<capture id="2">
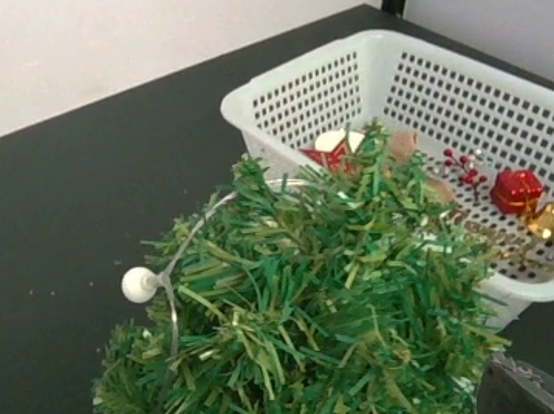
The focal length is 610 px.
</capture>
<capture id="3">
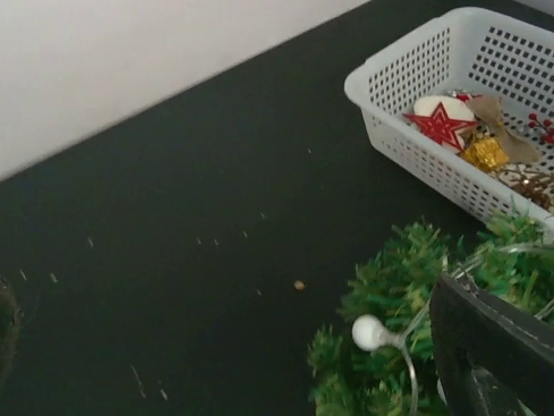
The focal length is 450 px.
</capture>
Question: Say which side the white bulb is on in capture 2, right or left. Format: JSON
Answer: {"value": "left"}

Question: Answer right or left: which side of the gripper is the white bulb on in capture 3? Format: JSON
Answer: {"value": "right"}

